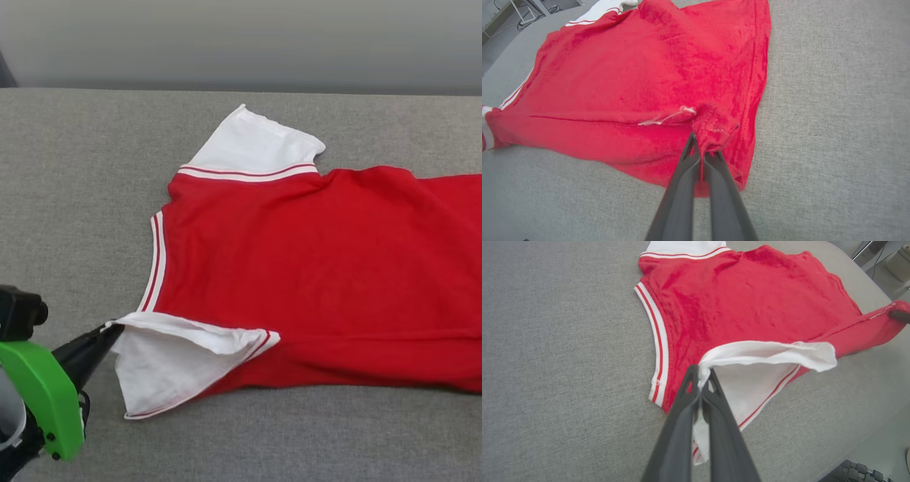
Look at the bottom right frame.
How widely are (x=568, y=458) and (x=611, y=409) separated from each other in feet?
0.176

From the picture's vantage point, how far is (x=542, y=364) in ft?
0.578

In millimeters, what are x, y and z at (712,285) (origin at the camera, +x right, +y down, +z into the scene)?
(25, -116, 268)

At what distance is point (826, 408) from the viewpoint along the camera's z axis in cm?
25.2

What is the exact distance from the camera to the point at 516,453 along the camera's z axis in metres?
0.145

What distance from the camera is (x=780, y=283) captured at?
0.325 metres

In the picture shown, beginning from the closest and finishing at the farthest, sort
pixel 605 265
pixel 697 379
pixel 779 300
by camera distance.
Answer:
1. pixel 697 379
2. pixel 605 265
3. pixel 779 300

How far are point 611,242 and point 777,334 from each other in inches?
12.00

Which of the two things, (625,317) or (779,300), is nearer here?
(625,317)

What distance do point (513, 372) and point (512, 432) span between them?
0.192ft

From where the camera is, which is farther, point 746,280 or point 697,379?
point 746,280

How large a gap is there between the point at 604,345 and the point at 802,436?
26.7 centimetres

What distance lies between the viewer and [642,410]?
0.185m

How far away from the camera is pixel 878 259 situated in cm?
104.1

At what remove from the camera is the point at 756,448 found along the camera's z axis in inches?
8.07

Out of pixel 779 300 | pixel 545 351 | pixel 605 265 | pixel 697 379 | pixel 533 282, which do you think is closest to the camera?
pixel 697 379

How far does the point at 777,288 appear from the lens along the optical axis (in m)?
0.314

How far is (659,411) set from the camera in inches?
7.46

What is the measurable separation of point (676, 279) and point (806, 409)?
25.5cm

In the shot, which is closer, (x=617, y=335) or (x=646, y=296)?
(x=617, y=335)

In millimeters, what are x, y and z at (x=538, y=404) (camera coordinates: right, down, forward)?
(-150, 41, 162)

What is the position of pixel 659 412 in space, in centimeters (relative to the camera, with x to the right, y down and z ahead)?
(-3.9, 5.4, 18.9)

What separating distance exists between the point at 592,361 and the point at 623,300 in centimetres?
9.1
